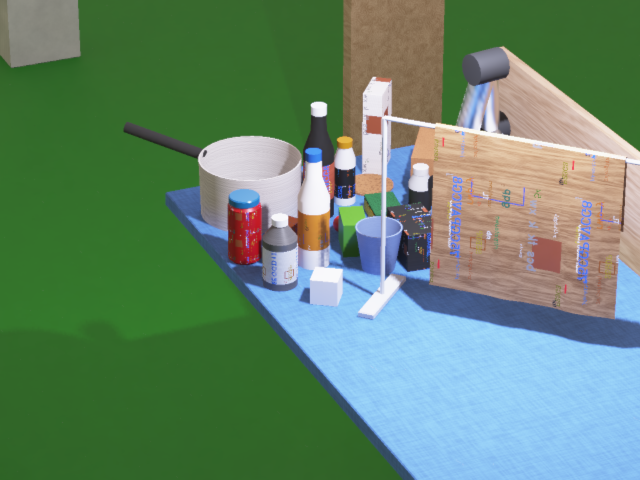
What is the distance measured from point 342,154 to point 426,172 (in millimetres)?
171

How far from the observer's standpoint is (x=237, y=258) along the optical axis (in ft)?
15.40

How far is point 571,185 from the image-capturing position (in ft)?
14.17

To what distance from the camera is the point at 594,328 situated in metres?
4.49

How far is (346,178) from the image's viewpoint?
489.5 cm

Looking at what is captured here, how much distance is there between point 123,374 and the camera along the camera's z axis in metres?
5.95

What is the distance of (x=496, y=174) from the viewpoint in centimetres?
436.8

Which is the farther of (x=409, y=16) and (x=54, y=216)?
(x=54, y=216)

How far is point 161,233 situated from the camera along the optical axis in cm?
659.8

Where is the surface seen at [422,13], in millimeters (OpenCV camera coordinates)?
(249, -551, 6113)

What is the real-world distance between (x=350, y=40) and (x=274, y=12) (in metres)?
1.92

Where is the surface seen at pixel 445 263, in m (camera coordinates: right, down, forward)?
(0.224, 0.042, 4.481)

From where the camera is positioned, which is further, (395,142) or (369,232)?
(395,142)

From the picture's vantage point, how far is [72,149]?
7054mm

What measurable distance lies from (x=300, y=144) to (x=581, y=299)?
2.76 metres

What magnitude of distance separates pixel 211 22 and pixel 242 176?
296.9 centimetres

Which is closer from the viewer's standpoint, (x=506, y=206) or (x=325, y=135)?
(x=506, y=206)
